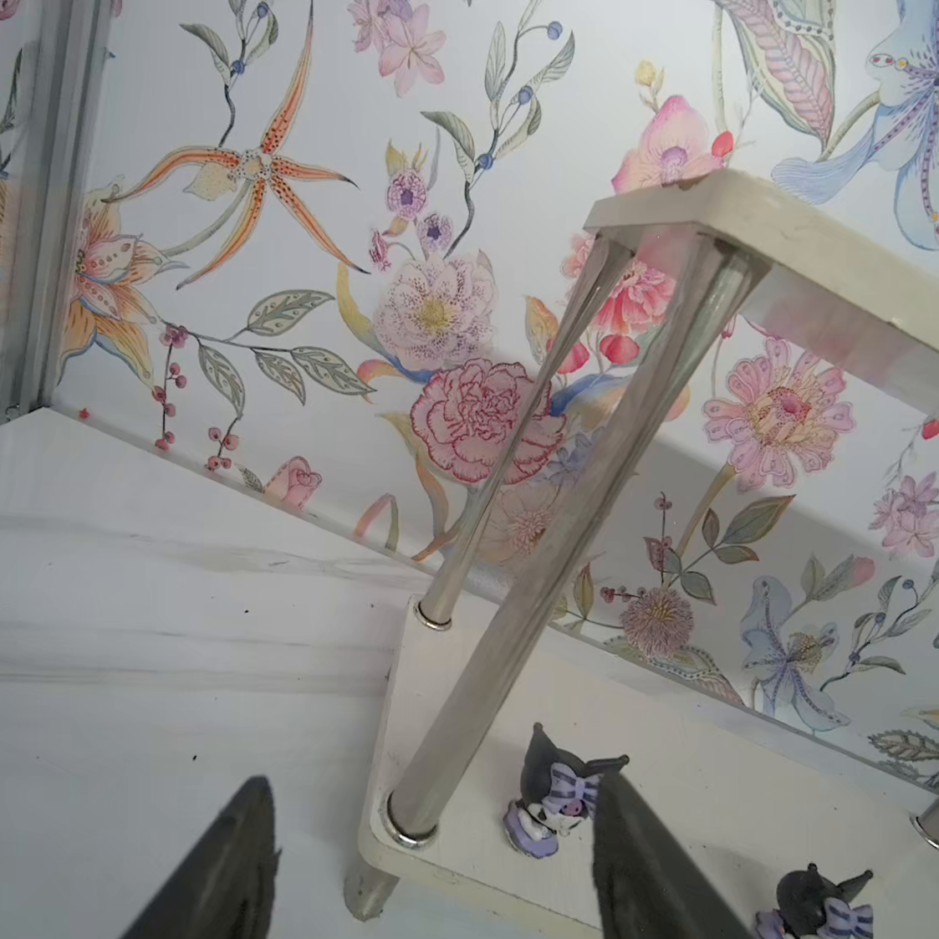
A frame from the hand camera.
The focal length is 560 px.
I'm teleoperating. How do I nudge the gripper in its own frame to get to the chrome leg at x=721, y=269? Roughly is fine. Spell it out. Right: nine centimetres; up: seven centimetres; forward: twelve centimetres
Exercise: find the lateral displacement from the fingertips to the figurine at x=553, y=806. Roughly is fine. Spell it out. Right: six centimetres
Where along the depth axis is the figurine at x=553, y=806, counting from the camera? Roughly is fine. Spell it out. Twenty-seven centimetres
